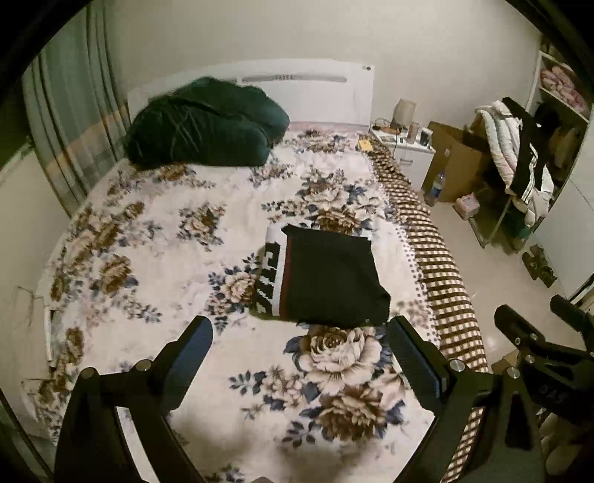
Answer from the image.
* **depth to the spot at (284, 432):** 374mm.
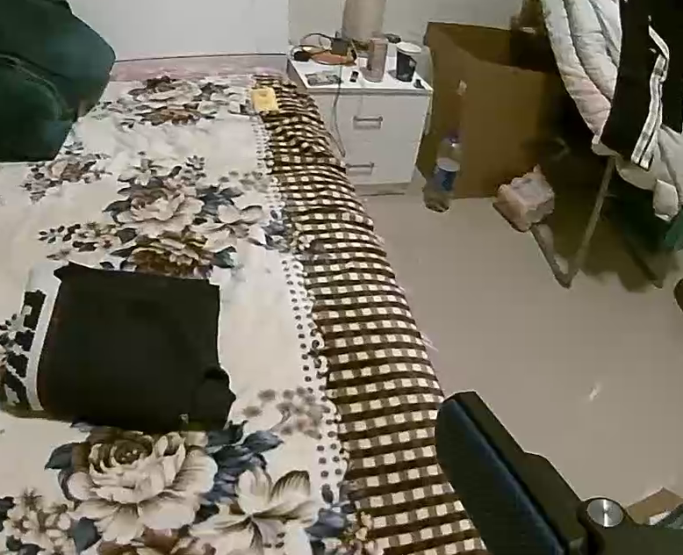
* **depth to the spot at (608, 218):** 2434mm.
